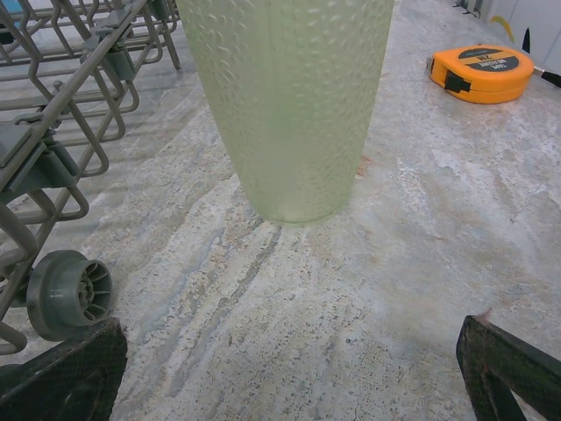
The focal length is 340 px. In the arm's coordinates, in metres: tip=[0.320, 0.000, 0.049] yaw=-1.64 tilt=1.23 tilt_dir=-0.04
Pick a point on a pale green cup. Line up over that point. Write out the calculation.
Pale green cup: pixel (289, 105)
Going straight down, the gripper lands at: (299, 388)
Gap right in the picture ≈ 0.002 m
Gap up in the picture ≈ 0.065 m
Picture right, in the arm's axes = (cos(yaw), sin(yaw)) = (cos(-1.64), sin(-1.64)) = (-0.069, -0.998)
Picture up, in the arm's axes = (-sin(yaw), cos(yaw)) = (0.998, -0.069)
Move = gap right × picture right + gap up × picture up = 0.002 × (-0.069, -0.998) + 0.065 × (0.998, -0.069) = (0.065, -0.006) m
New position = tip + move = (0.320, 0.000) + (0.065, -0.006) = (0.385, -0.006) m
Distance to move = √(0.065² + (-0.006)²) = 0.065 m
Lined up already (within 0.02 m)? 0.065 ≥ 0.02, so no
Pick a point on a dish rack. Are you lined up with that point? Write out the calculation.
Dish rack: pixel (66, 98)
Going straight down, the gripper lands at: (299, 388)
Gap right in the picture ≈ -0.085 m
Gap up in the picture ≈ 0.080 m
Picture right, in the arm's axes = (cos(yaw), sin(yaw)) = (cos(-1.64), sin(-1.64)) = (-0.069, -0.998)
Picture up, in the arm's axes = (-sin(yaw), cos(yaw)) = (0.998, -0.069)
Move = gap right × picture right + gap up × picture up = -0.085 × (-0.069, -0.998) + 0.080 × (0.998, -0.069) = (0.086, 0.079) m
New position = tip + move = (0.320, 0.000) + (0.086, 0.079) = (0.406, 0.079) m
Distance to move = √(0.086² + 0.079²) = 0.117 m
Lined up (within 0.02 m)? 0.117 ≥ 0.02, so no
